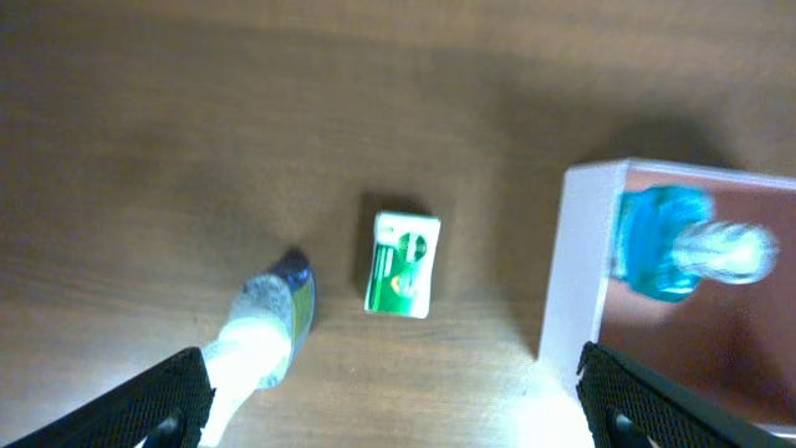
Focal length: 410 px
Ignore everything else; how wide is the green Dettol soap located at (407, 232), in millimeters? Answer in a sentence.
I'd put it at 52 millimeters.
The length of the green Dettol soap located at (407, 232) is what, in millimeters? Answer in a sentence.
It's 89 millimeters long.
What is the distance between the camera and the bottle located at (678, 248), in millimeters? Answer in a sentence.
The bottle located at (678, 248) sits about 243 millimeters away.
